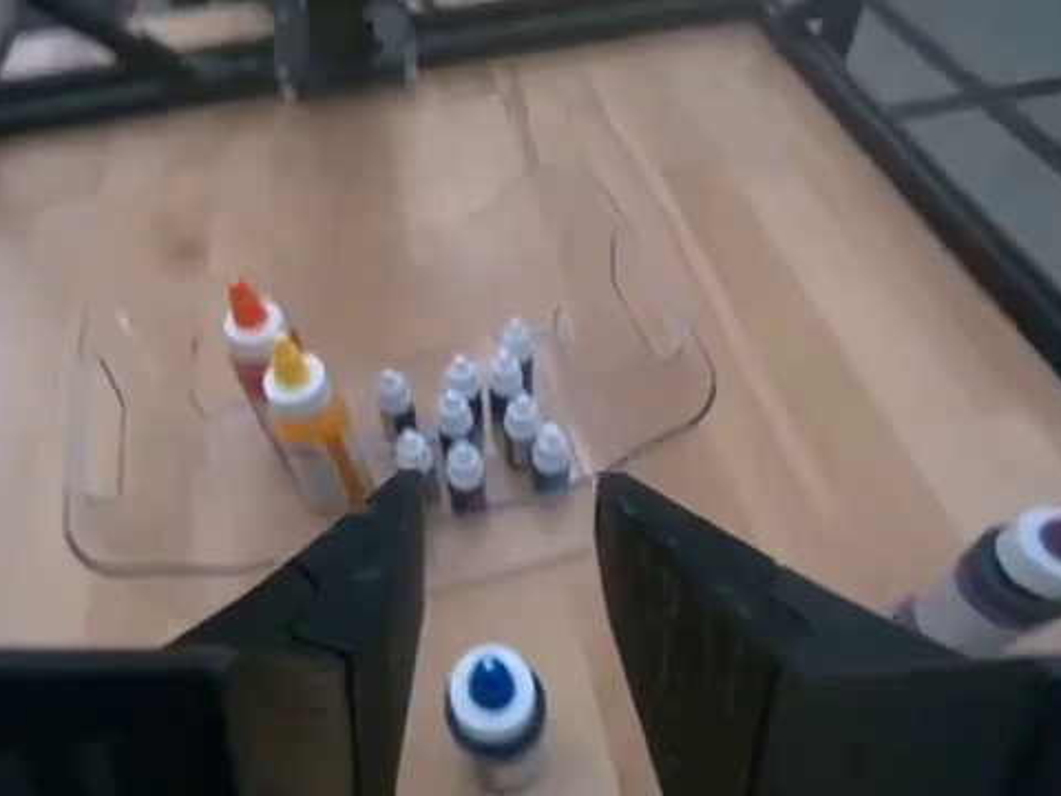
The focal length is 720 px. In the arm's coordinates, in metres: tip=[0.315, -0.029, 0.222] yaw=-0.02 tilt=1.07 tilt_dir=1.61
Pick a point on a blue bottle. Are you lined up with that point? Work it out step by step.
Blue bottle: at (491, 697)
Spot straight below the gripper: below the picture
Gap right in the picture ≈ -0.012 m
Gap up in the picture ≈ 0.021 m
Picture right, in the arm's axes = (cos(yaw), sin(yaw)) = (cos(-0.02), sin(-0.02)) = (1.000, -0.020)
Picture up, in the arm's axes = (-sin(yaw), cos(yaw)) = (0.020, 1.000)
Move = gap right × picture right + gap up × picture up = -0.012 × (1.000, -0.020) + 0.021 × (0.020, 1.000) = (-0.012, 0.021) m
New position = tip + move = (0.315, -0.029) + (-0.012, 0.021) = (0.303, -0.008) m
Distance to move = √((-0.012)² + 0.021²) = 0.024 m
Lined up (within 0.02 m)? 0.024 ≥ 0.02, so no
